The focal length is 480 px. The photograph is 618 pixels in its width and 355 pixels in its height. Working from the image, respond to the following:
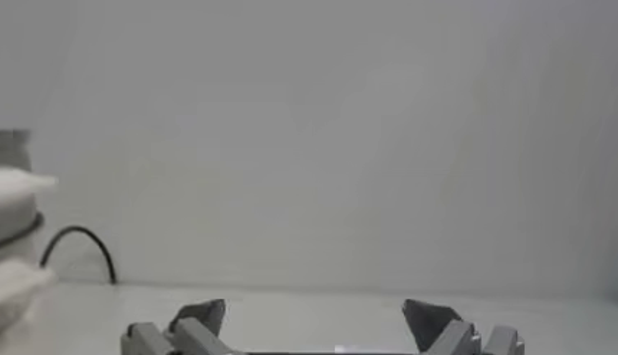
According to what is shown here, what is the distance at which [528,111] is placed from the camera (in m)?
0.55

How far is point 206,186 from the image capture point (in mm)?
599

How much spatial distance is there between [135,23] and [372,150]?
32.8 cm

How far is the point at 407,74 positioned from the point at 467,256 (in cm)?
22.9

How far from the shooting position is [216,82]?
1.903 ft

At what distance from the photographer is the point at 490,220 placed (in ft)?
1.86

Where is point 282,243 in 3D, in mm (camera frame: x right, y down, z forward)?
(-34, 84, 598)

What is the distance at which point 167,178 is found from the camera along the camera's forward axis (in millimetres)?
604

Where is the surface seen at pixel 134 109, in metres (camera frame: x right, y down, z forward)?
(-0.221, -0.085, 0.600)

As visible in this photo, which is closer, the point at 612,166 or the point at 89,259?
the point at 612,166

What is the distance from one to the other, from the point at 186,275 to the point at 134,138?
0.621 ft

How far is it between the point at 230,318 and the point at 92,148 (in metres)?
0.29

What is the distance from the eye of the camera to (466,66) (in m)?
0.54

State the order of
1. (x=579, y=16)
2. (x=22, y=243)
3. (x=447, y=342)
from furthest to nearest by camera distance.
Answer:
(x=579, y=16) > (x=22, y=243) > (x=447, y=342)

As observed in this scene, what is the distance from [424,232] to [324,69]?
0.745 ft

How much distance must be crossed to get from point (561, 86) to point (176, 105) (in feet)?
1.47

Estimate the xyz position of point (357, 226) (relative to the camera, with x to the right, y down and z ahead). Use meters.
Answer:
(0.058, 0.060, 0.585)

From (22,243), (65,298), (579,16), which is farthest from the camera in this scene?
(65,298)

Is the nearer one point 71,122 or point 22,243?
point 22,243

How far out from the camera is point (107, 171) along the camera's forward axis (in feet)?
2.02

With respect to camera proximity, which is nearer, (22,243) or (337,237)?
(22,243)

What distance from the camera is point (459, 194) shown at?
56.7cm

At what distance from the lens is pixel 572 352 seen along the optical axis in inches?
17.40
